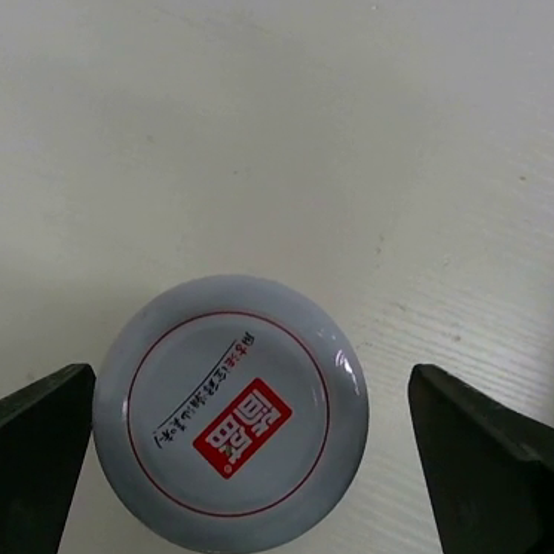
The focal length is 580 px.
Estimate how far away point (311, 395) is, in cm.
12.5
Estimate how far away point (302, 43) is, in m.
0.232
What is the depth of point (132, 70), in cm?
23.4
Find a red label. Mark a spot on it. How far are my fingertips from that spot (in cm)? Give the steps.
Where the fingertips would meet: at (249, 379), depth ≈ 14.9 cm
Red label: at (257, 413), depth ≈ 12.5 cm
Forward = object depth - fingertip depth = 12.5 - 14.9 = -2.4 cm
Right of the fingertips ≈ 0.2 cm
Down from the fingertips ≈ 0.5 cm
Total distance = √(forward² + right² + down²) = √((-2.4)² + 0.2² + 0.5²) = 2.5 cm
